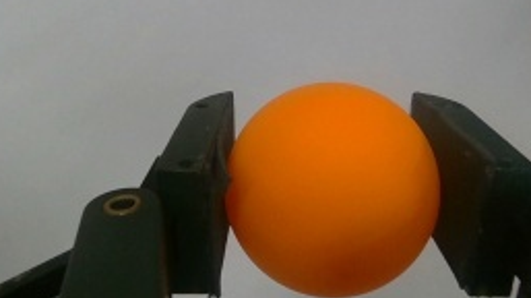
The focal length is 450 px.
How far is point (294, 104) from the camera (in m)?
0.091
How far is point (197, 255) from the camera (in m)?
0.080
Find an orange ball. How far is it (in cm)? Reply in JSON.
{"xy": [333, 197], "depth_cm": 8.0}
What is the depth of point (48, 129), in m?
0.240
